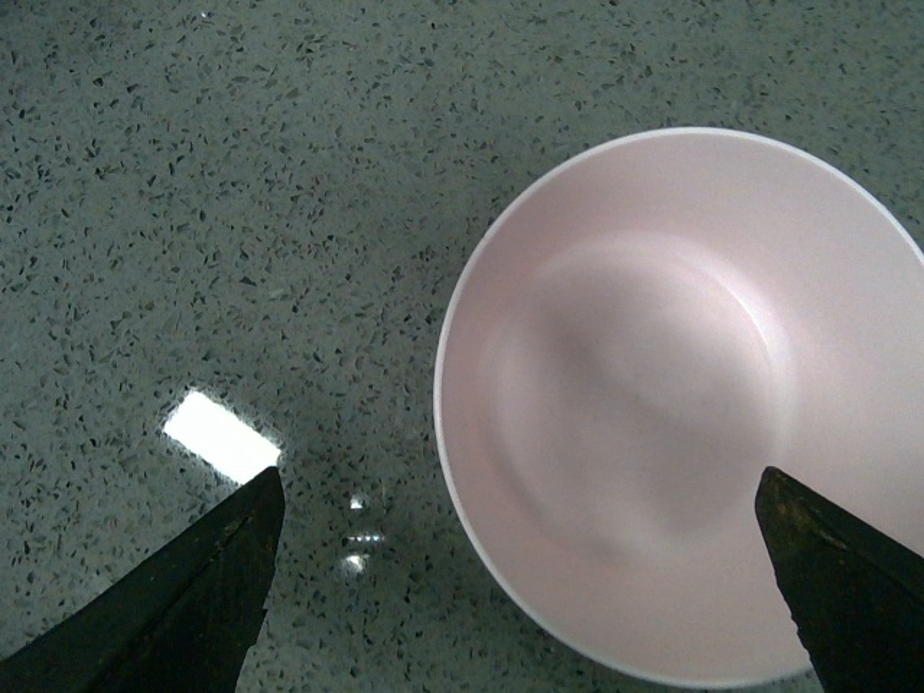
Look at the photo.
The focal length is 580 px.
Input: Are my finger tips less than 5 cm off from the bowl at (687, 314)? Write 1 for yes and 0 for no.
Output: 0
